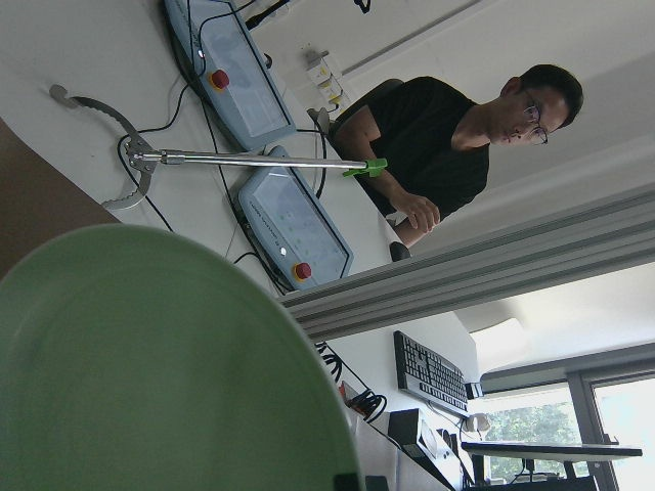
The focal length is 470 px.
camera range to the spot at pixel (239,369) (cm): 21.4
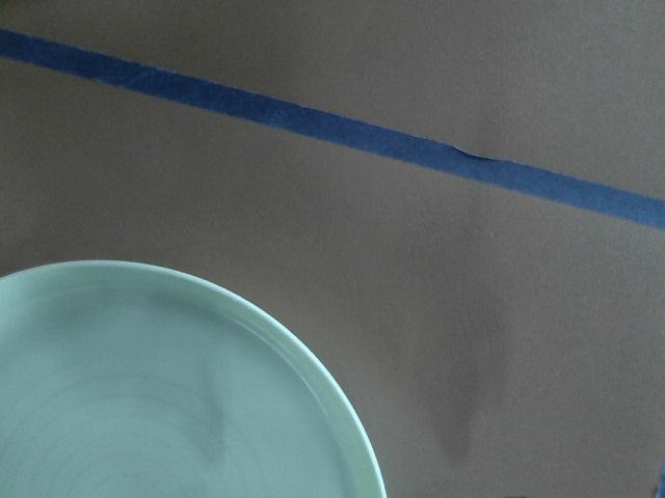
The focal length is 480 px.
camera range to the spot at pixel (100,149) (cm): 17.7
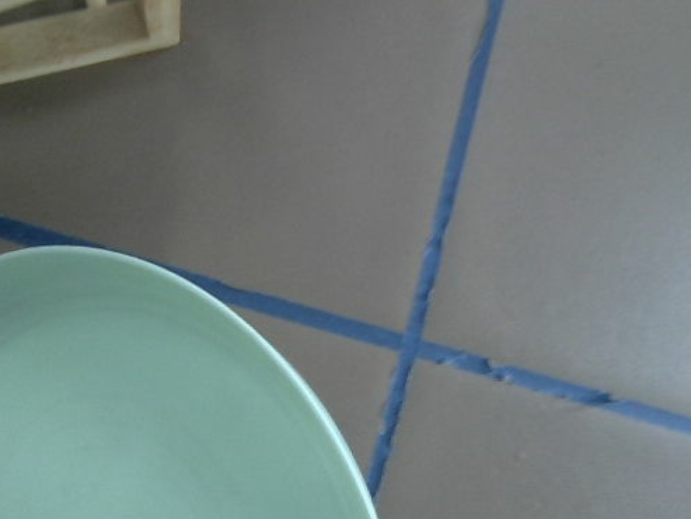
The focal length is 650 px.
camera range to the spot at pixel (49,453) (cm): 19.8
